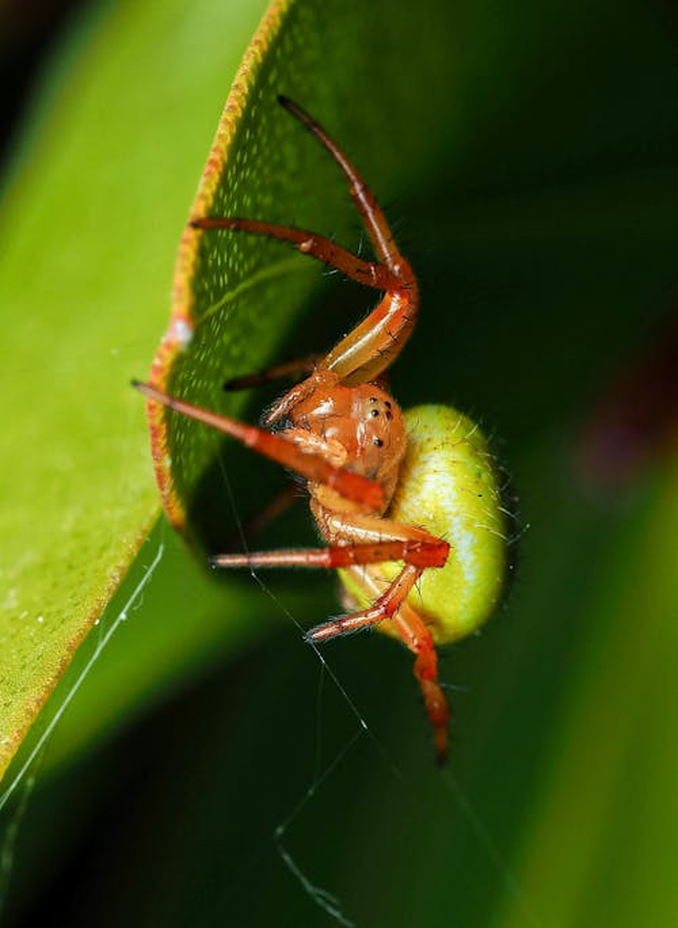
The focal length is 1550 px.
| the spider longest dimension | 1.2 cm |
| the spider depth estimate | 2.8 cm |
